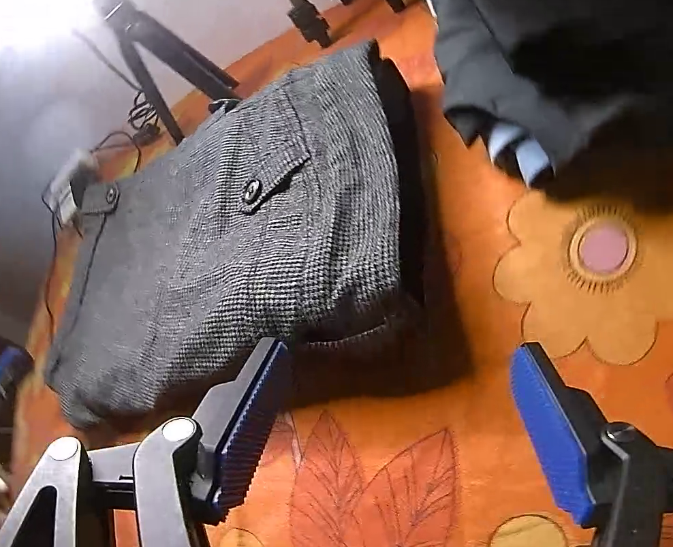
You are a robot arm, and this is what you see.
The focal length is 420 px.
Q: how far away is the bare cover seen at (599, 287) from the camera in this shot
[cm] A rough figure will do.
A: 16 centimeters
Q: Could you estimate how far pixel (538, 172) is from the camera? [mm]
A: 176 millimeters
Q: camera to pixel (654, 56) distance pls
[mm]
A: 112 millimeters
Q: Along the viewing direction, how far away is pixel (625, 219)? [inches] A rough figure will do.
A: 6 inches
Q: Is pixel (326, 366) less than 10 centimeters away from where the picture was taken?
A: No
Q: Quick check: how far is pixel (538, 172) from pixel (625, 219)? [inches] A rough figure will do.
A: 2 inches
